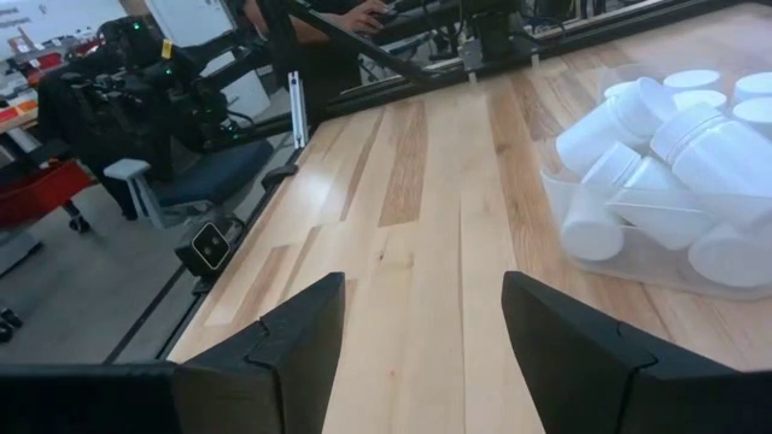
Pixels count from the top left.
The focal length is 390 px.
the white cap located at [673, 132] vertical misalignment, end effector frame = Up: 23 millimetres.
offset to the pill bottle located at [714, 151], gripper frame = Right: 167 millimetres, up: 16 millimetres and forward: 115 millimetres.
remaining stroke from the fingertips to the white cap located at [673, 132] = 141 millimetres.
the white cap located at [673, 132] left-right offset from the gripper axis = Right: 160 millimetres.
